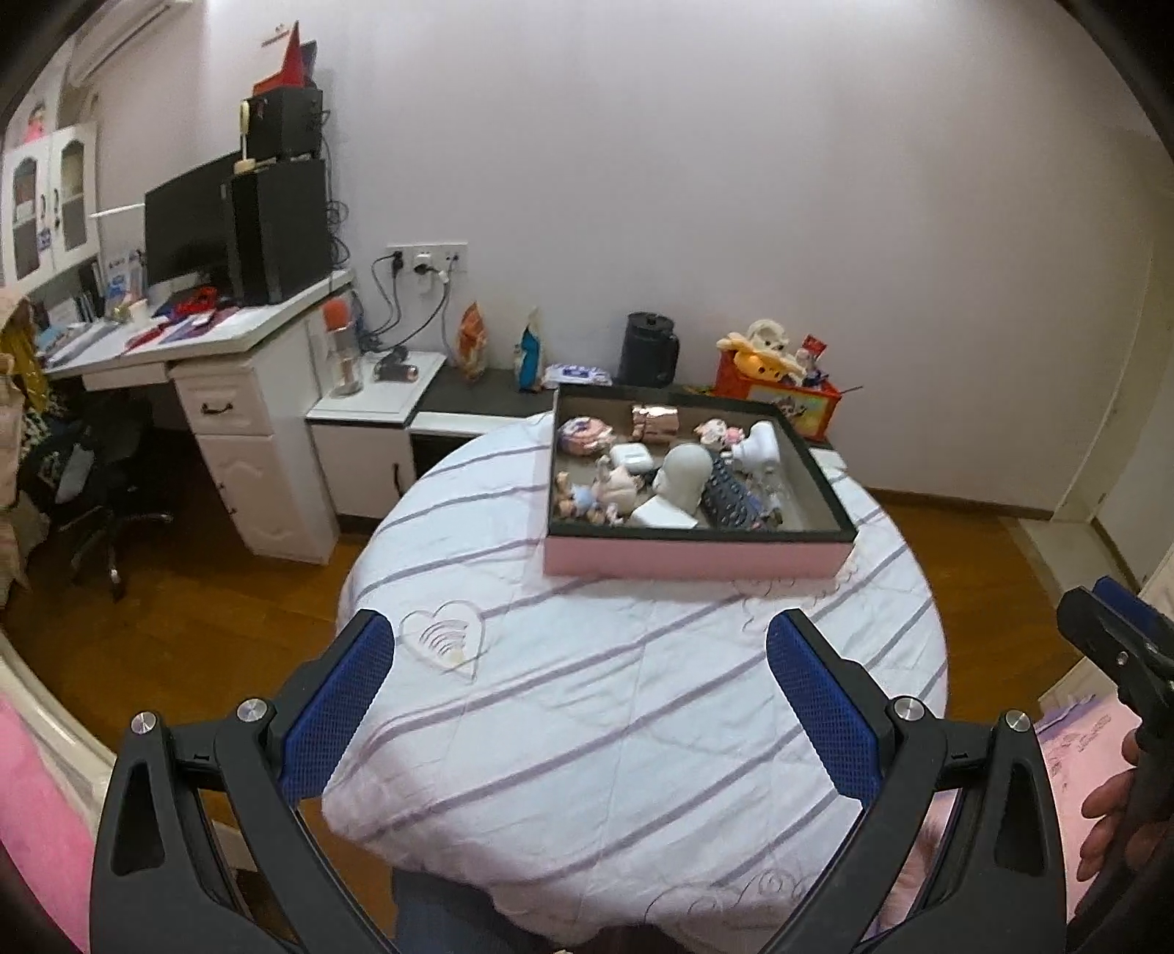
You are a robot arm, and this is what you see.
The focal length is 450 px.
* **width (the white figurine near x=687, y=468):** 5 cm
